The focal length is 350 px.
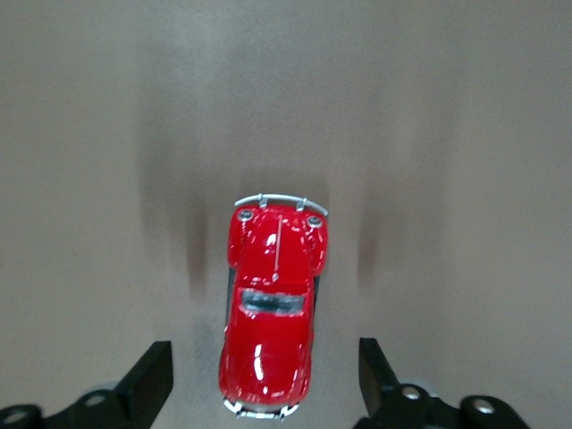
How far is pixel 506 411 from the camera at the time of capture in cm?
9.6

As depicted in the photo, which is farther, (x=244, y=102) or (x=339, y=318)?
(x=339, y=318)

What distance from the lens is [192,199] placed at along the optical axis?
6.57 inches

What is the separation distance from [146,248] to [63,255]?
4.2 cm

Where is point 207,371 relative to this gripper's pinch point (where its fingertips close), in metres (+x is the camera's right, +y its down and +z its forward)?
(-0.033, 0.020, 0.020)

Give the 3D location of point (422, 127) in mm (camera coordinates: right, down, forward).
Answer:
(63, -43, 163)

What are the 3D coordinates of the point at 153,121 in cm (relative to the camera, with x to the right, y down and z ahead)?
(-6.3, -4.5, 15.9)

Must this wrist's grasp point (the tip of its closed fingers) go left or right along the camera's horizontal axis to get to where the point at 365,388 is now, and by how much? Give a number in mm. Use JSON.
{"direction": "right", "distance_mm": 41}

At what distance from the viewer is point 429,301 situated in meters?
0.180

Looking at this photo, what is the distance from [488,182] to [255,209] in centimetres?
11.4

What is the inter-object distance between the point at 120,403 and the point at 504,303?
18.2 centimetres

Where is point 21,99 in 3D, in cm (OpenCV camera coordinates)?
(-12.1, -5.4, 15.6)

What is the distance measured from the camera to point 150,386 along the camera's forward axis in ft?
0.421

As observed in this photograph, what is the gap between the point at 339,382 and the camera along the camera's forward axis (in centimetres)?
18.7

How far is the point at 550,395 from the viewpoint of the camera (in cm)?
19.2

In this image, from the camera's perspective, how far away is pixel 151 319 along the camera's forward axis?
17.8 centimetres

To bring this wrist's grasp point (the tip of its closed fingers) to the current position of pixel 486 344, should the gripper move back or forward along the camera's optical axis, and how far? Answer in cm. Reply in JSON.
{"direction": "forward", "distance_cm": 2.1}

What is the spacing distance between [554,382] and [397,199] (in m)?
0.139

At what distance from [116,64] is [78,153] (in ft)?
0.146

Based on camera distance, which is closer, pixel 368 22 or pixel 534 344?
pixel 368 22

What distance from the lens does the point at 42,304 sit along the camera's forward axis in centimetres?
17.5

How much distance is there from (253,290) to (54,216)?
106 mm

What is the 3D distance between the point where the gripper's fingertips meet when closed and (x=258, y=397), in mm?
22

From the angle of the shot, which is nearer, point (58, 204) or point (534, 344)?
point (58, 204)

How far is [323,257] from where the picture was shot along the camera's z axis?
157 mm
